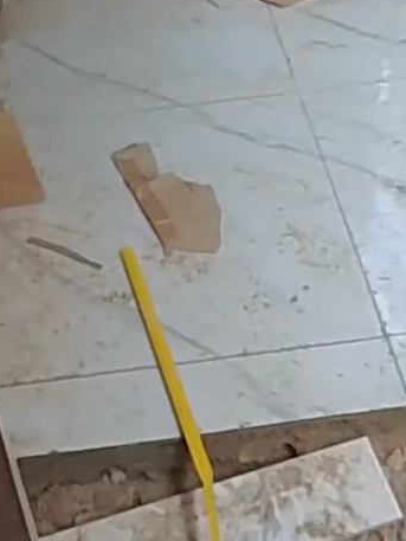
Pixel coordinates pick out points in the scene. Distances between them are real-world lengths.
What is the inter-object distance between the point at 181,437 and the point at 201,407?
39mm

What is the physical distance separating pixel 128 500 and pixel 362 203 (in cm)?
46.8

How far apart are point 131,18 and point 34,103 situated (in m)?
0.32

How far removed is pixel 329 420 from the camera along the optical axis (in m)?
0.81

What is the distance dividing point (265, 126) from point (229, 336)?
1.367ft

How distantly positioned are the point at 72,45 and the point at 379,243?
2.392ft

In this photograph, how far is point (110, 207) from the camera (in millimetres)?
1048

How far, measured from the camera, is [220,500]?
0.78 metres

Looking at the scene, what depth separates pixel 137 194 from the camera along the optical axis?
1060 millimetres

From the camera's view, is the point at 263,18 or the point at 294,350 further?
the point at 263,18

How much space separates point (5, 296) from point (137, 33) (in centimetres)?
66.5

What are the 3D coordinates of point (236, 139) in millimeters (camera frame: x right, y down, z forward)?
(48, -191, 1142)

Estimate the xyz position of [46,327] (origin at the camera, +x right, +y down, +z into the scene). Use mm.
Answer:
(-177, 63, 905)

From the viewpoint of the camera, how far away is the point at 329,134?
1129 mm

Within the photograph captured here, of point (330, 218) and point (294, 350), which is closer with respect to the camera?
point (294, 350)

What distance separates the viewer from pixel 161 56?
1353mm

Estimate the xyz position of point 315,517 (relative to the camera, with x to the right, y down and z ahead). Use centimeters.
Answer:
(10.6, 23.3, 76.5)

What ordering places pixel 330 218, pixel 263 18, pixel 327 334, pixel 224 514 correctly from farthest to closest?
pixel 263 18 → pixel 330 218 → pixel 327 334 → pixel 224 514

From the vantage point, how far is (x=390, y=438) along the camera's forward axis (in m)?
0.81

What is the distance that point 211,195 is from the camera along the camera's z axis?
1.05 meters

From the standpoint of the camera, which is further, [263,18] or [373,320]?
[263,18]

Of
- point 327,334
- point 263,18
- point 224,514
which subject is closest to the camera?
point 224,514

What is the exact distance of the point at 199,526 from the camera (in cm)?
76.9
